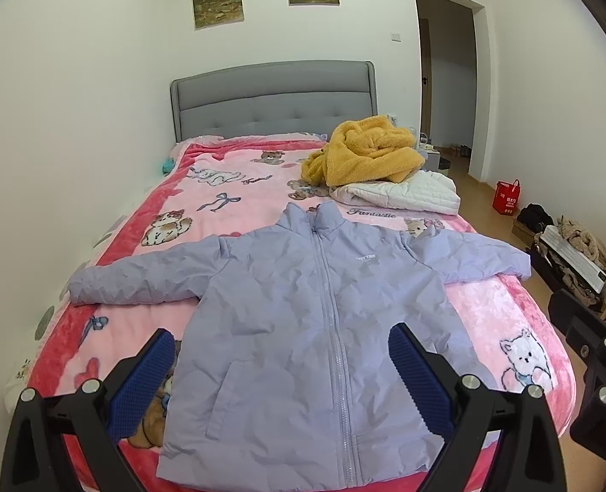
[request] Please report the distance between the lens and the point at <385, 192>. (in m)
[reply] Somewhere near 0.832 m.
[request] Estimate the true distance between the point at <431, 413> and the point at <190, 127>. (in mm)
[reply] Close to 2183 mm.
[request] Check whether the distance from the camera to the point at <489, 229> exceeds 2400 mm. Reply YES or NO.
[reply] NO
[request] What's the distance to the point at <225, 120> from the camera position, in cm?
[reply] 178.0 cm or so.
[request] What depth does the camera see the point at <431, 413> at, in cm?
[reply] That's 6.8 cm.
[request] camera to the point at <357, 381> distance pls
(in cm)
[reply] Maybe 34.7 cm.
